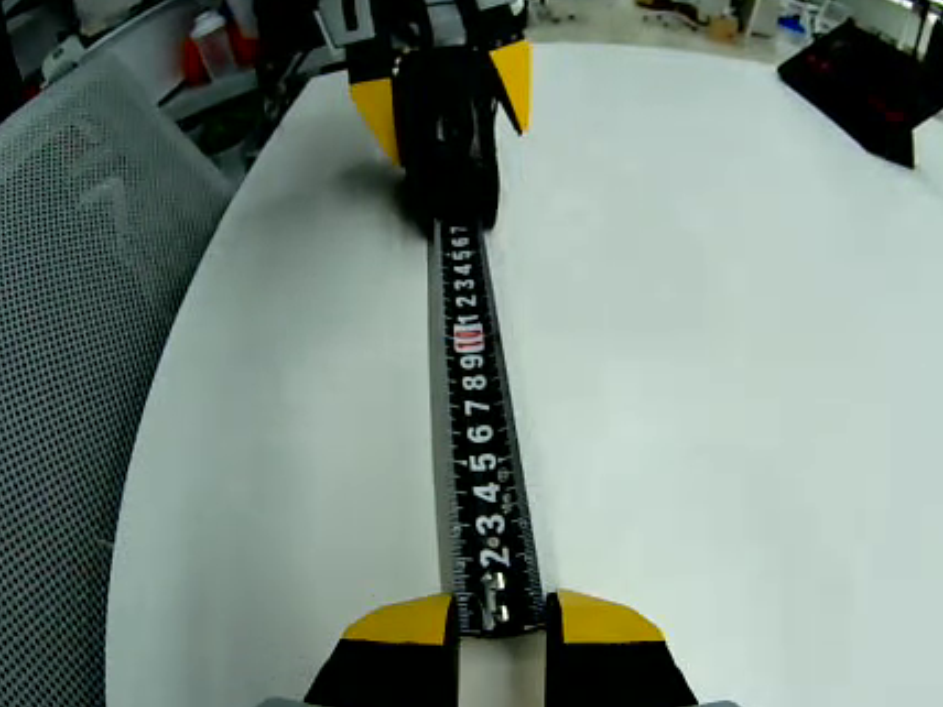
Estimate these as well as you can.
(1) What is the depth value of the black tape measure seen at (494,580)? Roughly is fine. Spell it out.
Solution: Twelve centimetres.
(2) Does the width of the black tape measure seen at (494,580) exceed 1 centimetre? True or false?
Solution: True.
